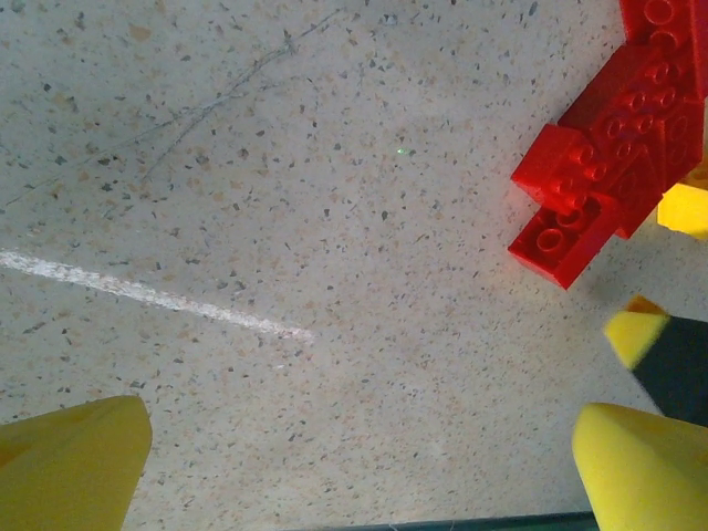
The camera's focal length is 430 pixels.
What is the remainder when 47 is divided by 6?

The remainder is 5, because 6 times 7 is 42.

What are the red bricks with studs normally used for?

Building toy models.

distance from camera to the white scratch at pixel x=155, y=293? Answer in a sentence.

It's roughly 158mm from the lens.

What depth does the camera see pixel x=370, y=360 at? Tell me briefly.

Close to 224mm.

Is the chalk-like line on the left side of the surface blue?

No, it's white.

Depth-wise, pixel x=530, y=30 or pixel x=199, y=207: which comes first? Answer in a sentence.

The nearer one is pixel x=199, y=207.

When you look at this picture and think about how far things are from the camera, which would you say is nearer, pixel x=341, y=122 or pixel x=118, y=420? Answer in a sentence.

Pixel x=118, y=420 is closest.

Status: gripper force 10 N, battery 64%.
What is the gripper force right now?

10 N.

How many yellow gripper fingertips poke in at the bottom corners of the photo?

Two.

